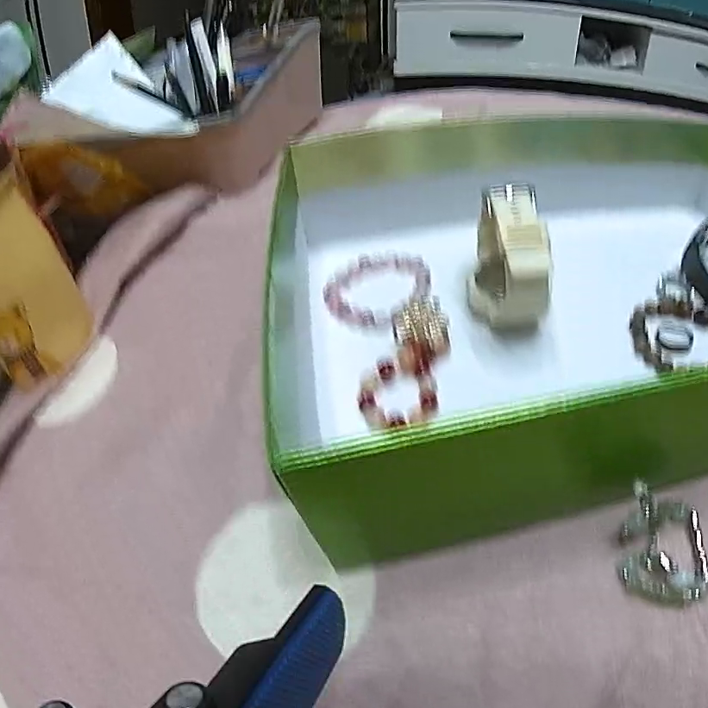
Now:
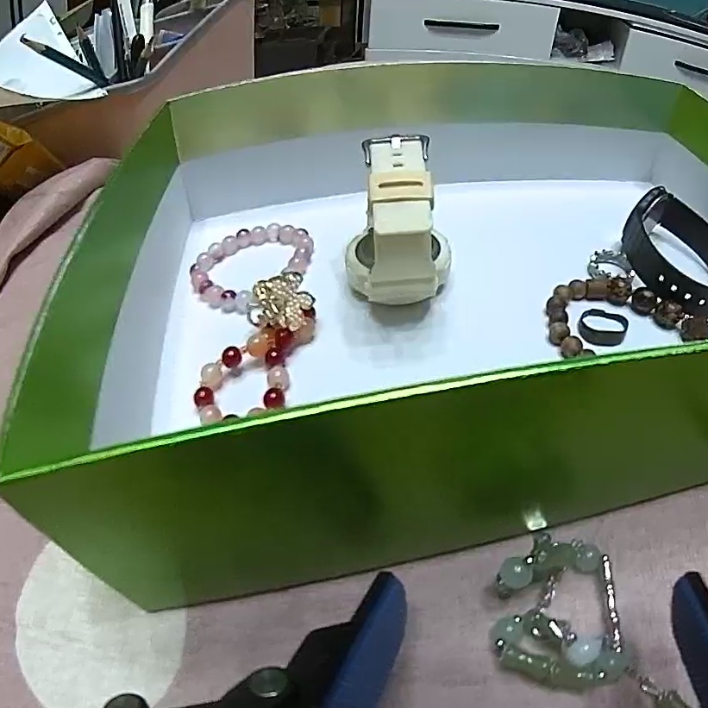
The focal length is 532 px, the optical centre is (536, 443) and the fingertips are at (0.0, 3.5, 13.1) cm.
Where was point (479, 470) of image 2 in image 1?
[596, 457]
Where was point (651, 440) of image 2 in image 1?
out of view
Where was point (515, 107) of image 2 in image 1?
[583, 149]
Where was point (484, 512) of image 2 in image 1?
[599, 485]
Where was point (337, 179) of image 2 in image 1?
[437, 212]
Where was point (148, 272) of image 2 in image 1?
[298, 296]
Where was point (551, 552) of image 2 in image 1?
[653, 510]
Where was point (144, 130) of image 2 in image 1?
[276, 173]
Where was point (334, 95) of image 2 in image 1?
[432, 141]
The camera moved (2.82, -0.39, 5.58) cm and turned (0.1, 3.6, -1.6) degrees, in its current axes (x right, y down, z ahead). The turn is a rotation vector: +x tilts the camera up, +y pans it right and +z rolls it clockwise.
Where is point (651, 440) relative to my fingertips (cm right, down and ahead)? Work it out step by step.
In image 1: out of view, so can't triangulate
Depth by eye ≈ 12.9 cm
Right of the camera = (x − centre x) × depth ÷ focal length = (651 − 536) × 12.9 ÷ 532 = 2.8 cm
Down from the camera = (y − centre y) × depth ÷ focal length = (440 − 443) × 12.9 ÷ 532 = -0.1 cm
From the fingertips = (right, down, depth) − fingertips = (2.8, -0.1, 12.9) − (0.0, 3.5, 13.1) = (2.8, -3.6, -0.2) cm
Would the fingertips close on that exact spot? no
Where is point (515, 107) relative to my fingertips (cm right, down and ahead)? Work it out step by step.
In image 1: (583, 149)
Lens distortion: too large to triangulate
Depth by eye ≈ 23.1 cm
Right of the camera ≈ -1.1 cm
Down from the camera ≈ -17.1 cm
From the fingertips = (right, down, depth) − fingertips = (-1.1, -17.1, 23.1) − (0.0, 3.5, 13.1) = (-1.1, -20.6, 10.0) cm
Would the fingertips close on that exact spot? no
